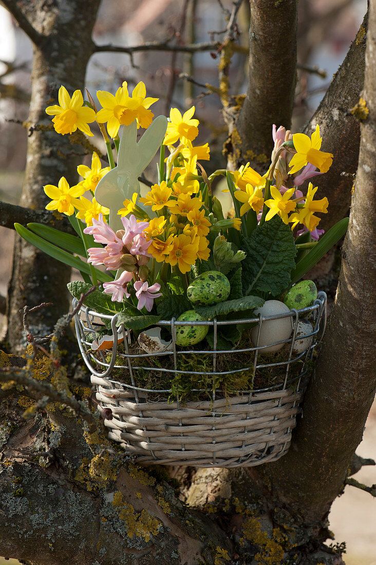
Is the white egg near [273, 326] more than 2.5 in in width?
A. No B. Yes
A.
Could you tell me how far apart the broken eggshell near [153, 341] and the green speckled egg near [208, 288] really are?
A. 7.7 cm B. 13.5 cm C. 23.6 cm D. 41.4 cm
A.
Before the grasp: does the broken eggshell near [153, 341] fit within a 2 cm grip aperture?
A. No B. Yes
A.
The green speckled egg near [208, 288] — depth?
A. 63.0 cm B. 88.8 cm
A.
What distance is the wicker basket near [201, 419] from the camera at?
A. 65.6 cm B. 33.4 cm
A.
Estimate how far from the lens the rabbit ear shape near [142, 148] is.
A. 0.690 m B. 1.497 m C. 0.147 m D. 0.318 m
A.
